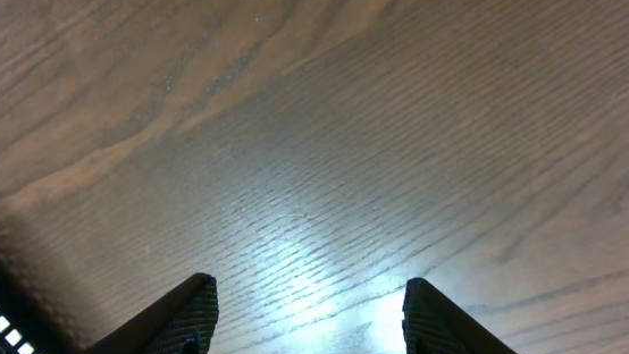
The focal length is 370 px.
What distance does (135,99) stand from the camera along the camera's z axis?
224mm

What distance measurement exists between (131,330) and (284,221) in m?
0.182

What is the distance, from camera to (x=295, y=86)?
8.68 inches

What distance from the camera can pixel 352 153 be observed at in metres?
0.232

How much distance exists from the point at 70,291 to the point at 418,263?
250mm

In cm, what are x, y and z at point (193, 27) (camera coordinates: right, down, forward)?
(-7.1, -8.7, 21.2)

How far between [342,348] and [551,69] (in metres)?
0.232

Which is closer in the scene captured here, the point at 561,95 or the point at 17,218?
the point at 561,95

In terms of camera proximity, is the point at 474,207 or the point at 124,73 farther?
the point at 474,207

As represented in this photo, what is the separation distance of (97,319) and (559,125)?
0.344 metres

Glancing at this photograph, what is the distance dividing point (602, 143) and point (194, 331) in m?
0.255

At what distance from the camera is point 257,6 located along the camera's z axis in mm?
208

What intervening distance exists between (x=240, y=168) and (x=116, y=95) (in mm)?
88

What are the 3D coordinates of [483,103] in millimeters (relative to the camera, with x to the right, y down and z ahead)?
(101, -44, 221)

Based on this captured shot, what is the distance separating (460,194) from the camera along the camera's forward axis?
0.238m

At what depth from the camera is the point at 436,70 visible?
0.709 feet

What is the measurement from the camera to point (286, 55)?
0.707 feet

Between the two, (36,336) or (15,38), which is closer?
(15,38)

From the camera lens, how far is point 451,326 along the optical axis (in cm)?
7.0

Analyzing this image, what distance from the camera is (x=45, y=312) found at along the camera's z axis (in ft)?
0.887

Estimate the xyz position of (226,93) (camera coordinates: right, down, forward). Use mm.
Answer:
(-54, -51, 222)
